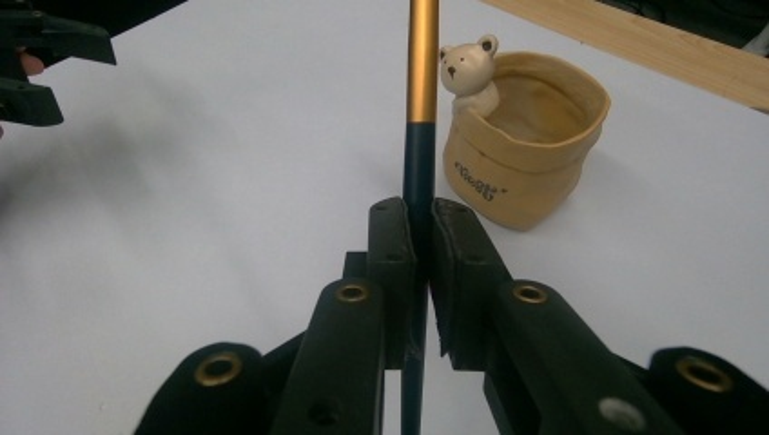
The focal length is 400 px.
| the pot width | 74 mm |
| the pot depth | 189 mm |
